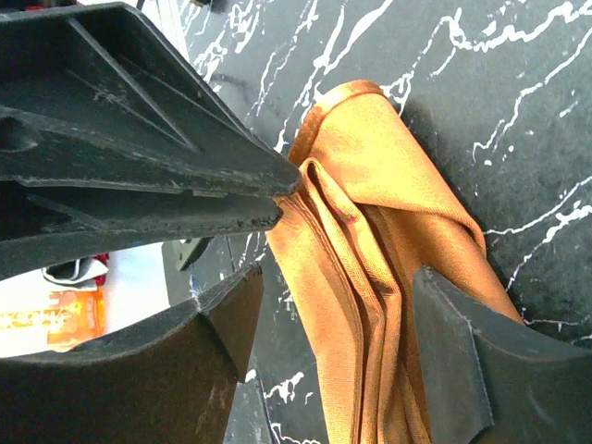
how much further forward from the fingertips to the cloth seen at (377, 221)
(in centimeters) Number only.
1.9
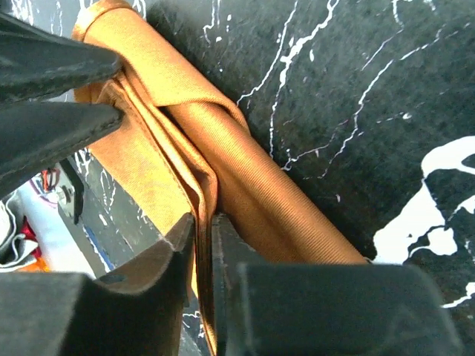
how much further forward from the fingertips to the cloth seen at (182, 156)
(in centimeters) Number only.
1.0
